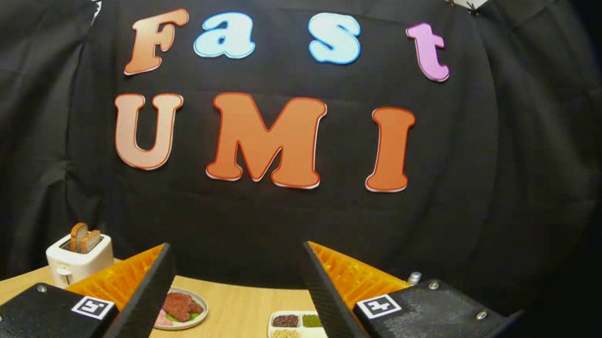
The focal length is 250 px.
<question>How far does the white toaster seen at column 79, row 257 lie from the point of view of this shot in cm?</question>
<answer>~35.7 cm</answer>
<question>Along the viewing direction, how far away is the white divided dish seen at column 297, row 326 in cm?</question>
<answer>~49.5 cm</answer>
<question>What's the z-distance of the surface at column 323, row 230 from the camera in cm?</question>
<answer>~80.3 cm</answer>
<question>Calculate the distance from the white toaster seen at column 79, row 257 to the white divided dish seen at column 297, row 326. Measure in cm.</question>
<answer>~52.4 cm</answer>
<question>What is the distance between the camera and the surface at column 395, row 138 in cm?</question>
<answer>~79.6 cm</answer>
<question>please estimate depth for the surface at column 294, row 97
Measure in cm.</question>
<answer>~77.0 cm</answer>
